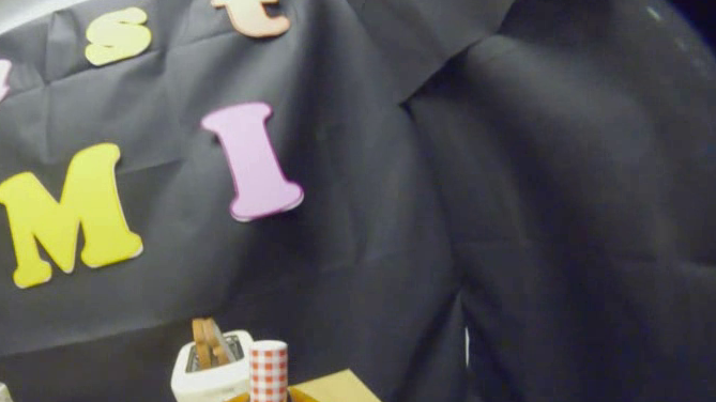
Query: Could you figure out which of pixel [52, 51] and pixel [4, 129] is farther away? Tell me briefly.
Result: Pixel [52, 51] is deeper.
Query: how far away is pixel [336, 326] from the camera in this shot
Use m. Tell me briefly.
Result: Close to 0.731 m.
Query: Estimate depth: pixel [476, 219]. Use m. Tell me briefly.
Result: Estimated at 0.726 m.
